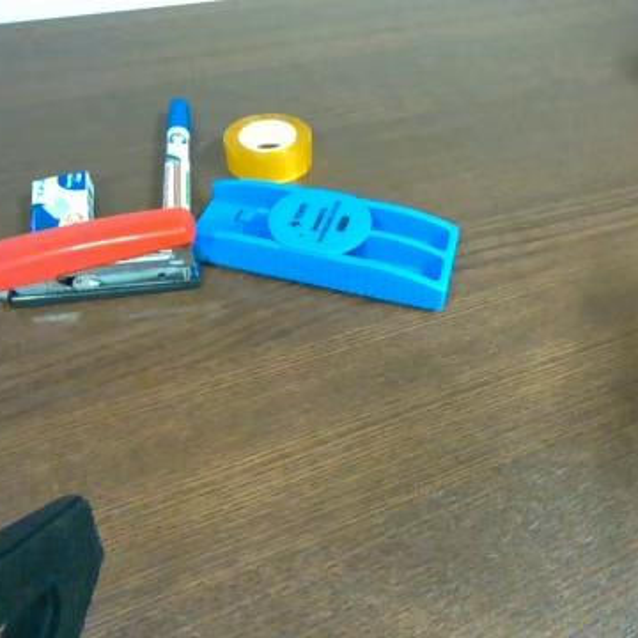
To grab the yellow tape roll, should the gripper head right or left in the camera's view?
left
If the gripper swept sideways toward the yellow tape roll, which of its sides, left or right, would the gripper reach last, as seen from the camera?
left
